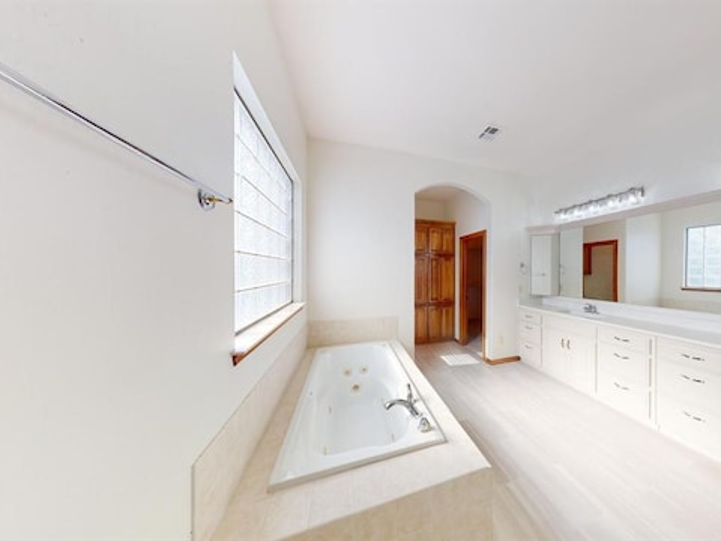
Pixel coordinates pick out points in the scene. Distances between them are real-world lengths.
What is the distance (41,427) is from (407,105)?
2.37 m

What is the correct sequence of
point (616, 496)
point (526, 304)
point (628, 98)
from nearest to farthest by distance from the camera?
point (616, 496)
point (628, 98)
point (526, 304)

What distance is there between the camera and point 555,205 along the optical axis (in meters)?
2.77

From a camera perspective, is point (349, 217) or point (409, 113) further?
point (349, 217)

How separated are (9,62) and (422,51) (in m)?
1.73

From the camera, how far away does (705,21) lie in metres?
0.99

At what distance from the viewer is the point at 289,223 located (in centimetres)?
234

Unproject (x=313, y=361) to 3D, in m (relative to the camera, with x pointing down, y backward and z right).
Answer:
(0.77, -2.38, -0.31)

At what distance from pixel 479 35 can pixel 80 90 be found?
5.66ft

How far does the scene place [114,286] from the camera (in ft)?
2.02

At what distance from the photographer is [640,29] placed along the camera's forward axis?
1.10m

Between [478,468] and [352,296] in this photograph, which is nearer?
[478,468]

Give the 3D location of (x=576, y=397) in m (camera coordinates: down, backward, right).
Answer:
(1.21, -2.12, 2.10)

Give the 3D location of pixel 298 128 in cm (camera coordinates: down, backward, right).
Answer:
(-115, -227, -42)

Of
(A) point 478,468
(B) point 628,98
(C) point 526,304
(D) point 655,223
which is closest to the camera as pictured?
(A) point 478,468

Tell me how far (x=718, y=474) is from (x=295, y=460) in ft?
8.11

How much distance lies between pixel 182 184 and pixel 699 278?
3.26m

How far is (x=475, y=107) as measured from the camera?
194cm

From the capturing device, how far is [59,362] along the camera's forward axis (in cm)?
51

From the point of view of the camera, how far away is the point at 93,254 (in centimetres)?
58

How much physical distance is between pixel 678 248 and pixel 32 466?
11.2 feet

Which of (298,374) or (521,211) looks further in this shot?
(521,211)

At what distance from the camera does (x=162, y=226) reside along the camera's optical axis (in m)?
0.76
